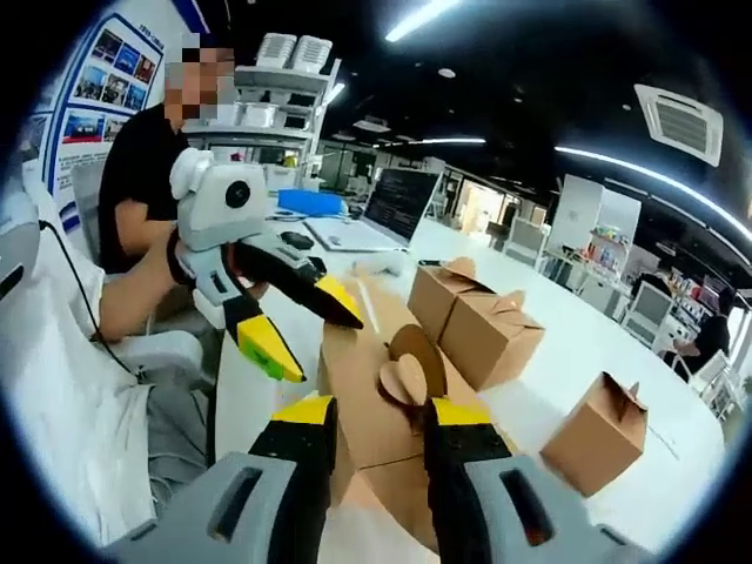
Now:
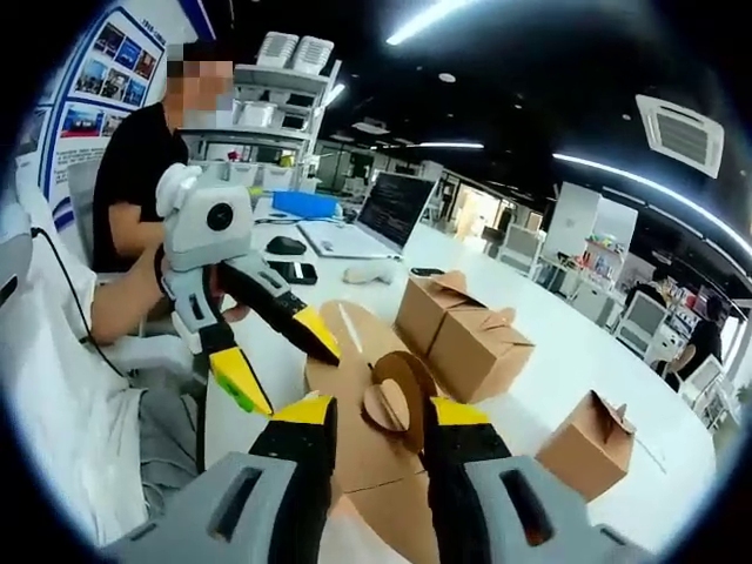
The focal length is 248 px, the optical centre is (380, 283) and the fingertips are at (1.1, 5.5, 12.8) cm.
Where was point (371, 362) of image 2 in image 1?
[388, 340]
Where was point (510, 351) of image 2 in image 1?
[521, 334]
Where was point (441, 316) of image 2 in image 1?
[451, 301]
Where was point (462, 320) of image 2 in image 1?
[472, 304]
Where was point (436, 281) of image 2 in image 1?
[445, 268]
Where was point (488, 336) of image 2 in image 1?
[498, 319]
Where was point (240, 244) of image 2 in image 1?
[257, 222]
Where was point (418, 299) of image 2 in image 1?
[428, 285]
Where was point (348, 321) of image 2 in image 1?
[365, 297]
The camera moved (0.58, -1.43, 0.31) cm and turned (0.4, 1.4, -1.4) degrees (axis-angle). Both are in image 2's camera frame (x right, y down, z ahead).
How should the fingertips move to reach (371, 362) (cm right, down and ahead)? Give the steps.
In image 1: (388, 340)
Lens distortion: too large to triangulate
Depth ≈ 18.3 cm
Right of the camera ≈ -0.6 cm
Down from the camera ≈ 6.1 cm
From the fingertips = (right, down, depth) - fingertips = (-0.6, 6.1, 18.3) - (1.1, 5.5, 12.8) = (-1.7, 0.6, 5.5) cm
Would closing now pinch that exact spot? no
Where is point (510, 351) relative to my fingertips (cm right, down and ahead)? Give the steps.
In image 1: (521, 334)
Lens distortion: too large to triangulate
Depth ≈ 24.6 cm
Right of the camera ≈ 14.8 cm
Down from the camera ≈ 7.8 cm
From the fingertips = (right, down, depth) - fingertips = (14.8, 7.8, 24.6) - (1.1, 5.5, 12.8) = (13.7, 2.3, 11.8) cm
Would closing now pinch that exact spot? no
